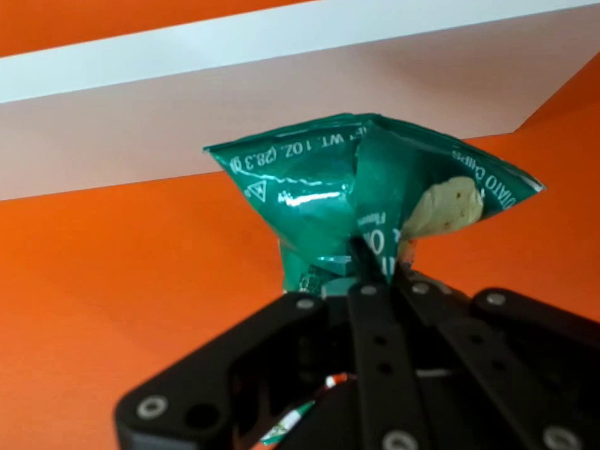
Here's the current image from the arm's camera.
Quick one: depth of point <427, 80> in cm? A rough figure will do. -> 27 centimeters
Find a crinkled packet and give the pixel. It may not be in the frame, in which case answer can't see it. -> <306, 194>
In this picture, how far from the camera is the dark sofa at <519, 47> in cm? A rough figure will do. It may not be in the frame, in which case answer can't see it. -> can't see it
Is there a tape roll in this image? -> no
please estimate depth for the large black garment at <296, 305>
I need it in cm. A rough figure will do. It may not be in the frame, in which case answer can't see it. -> can't see it
If I'm looking through this camera, how far away is point <170, 213> in cm? A rough figure will do. -> 42 centimeters
